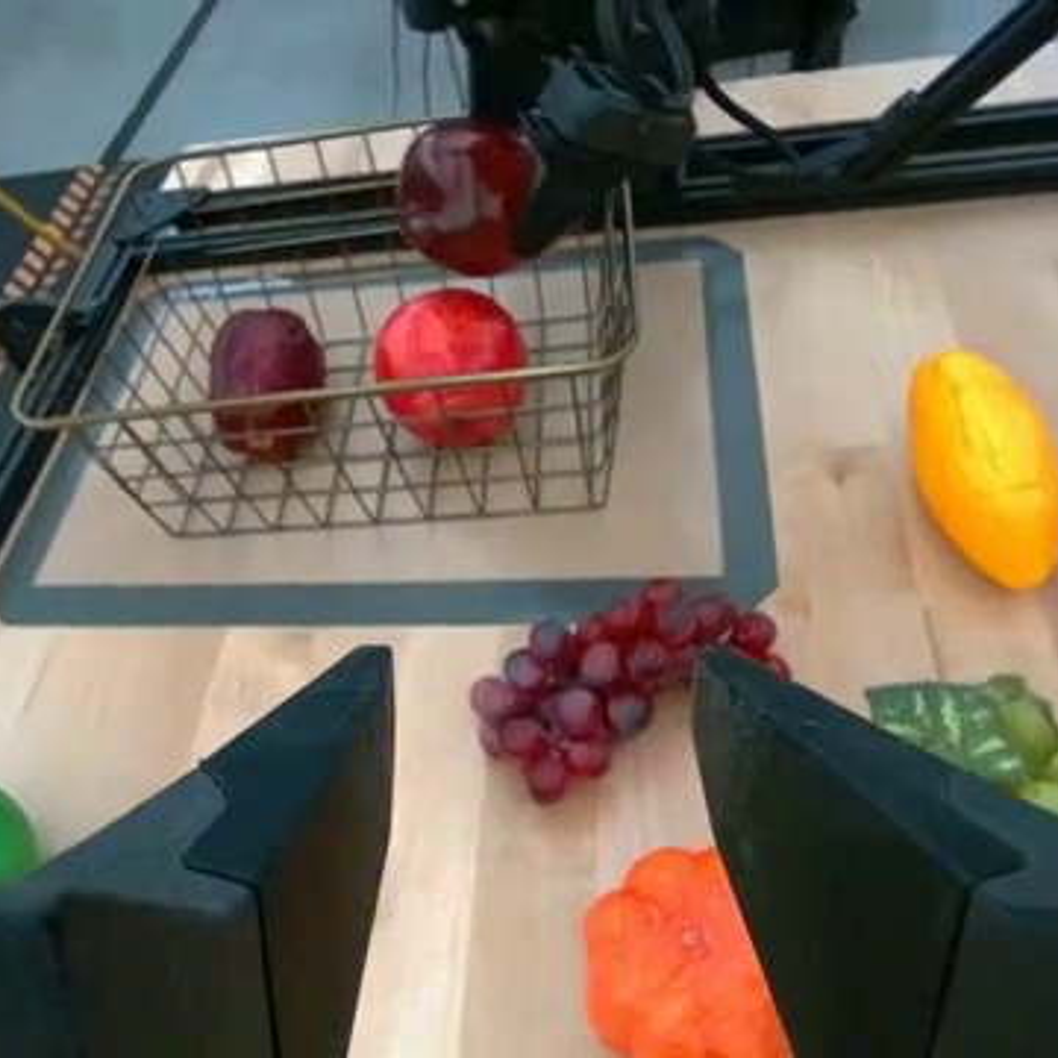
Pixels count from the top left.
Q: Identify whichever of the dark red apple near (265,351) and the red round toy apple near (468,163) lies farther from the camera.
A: dark red apple
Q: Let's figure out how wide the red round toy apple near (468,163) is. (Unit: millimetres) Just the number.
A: 60
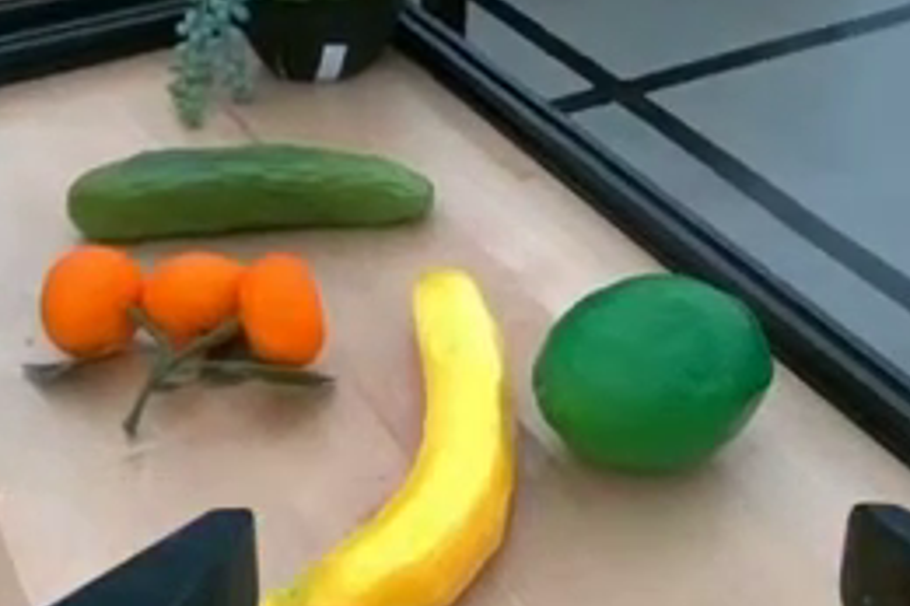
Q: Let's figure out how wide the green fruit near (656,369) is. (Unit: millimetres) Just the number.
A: 76
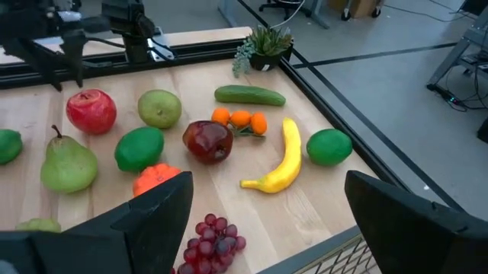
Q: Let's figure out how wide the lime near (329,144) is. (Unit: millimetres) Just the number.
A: 79
